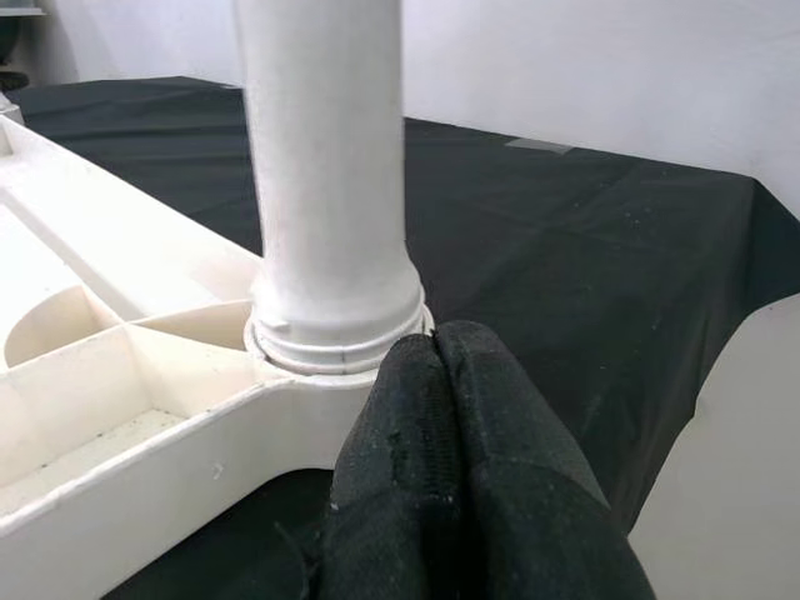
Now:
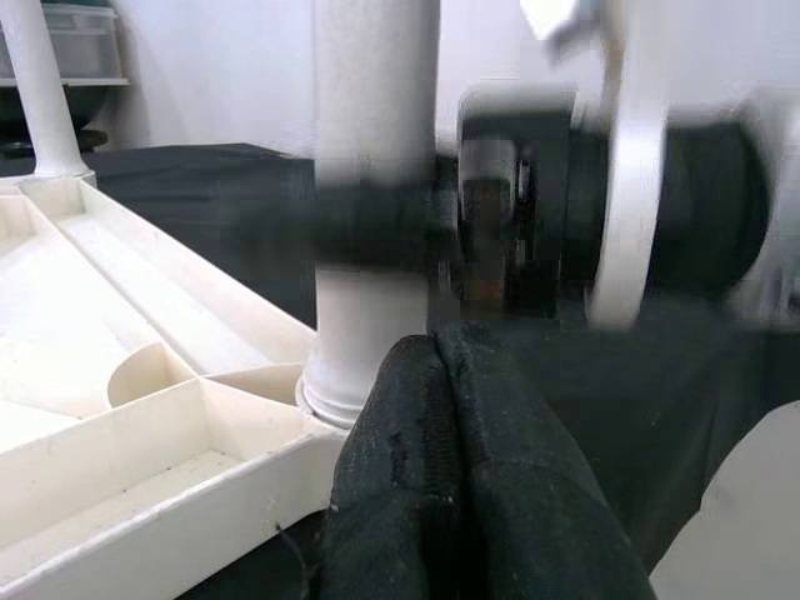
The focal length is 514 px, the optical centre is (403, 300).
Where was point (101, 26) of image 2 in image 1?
out of view
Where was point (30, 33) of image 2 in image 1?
out of view
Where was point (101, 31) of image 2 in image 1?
out of view
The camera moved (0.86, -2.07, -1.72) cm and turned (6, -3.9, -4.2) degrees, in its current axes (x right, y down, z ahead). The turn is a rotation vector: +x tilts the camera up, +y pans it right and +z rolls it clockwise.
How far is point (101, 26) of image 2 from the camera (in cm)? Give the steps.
Match in image 1: out of view, so can't triangulate
Estimated depth ≈ 104.4 cm
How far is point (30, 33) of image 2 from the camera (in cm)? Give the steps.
Match in image 1: out of view, so can't triangulate
Estimated depth ≈ 45.9 cm
